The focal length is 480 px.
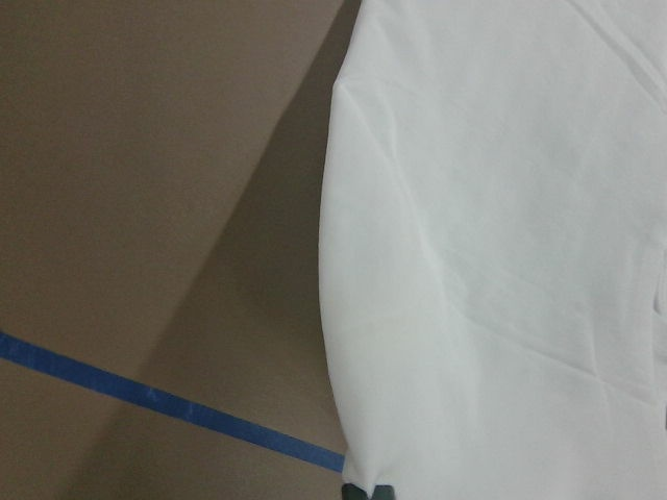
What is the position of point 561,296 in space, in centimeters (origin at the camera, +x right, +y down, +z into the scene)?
(16.0, 3.1, 34.2)

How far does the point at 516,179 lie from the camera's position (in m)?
0.323

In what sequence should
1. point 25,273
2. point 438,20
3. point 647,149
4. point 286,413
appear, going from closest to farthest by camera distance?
point 25,273
point 286,413
point 438,20
point 647,149

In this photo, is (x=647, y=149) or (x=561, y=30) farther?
(x=647, y=149)

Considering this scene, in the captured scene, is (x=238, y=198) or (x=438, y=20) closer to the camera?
(x=238, y=198)

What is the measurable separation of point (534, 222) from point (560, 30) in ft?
0.443

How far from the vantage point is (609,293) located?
364 mm

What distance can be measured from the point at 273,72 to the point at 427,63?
9.8 cm

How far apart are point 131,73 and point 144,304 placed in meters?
0.108

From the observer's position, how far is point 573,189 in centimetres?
34.6

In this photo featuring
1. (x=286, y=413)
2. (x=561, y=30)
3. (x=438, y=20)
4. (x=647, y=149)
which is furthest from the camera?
(x=647, y=149)

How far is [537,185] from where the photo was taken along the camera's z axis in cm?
33.1

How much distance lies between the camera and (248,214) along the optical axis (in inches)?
9.79

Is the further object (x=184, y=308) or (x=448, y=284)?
(x=448, y=284)

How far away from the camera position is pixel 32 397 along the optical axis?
0.210m

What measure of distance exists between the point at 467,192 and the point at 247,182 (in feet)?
0.461

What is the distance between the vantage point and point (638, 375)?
381mm

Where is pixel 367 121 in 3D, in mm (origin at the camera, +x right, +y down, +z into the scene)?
(19, -74, 274)

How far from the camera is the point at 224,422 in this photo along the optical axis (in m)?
0.245

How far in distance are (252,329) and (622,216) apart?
29.5cm

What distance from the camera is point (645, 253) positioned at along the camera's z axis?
0.381m

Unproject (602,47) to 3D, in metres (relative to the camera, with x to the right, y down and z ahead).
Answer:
(0.196, -0.150, 0.352)
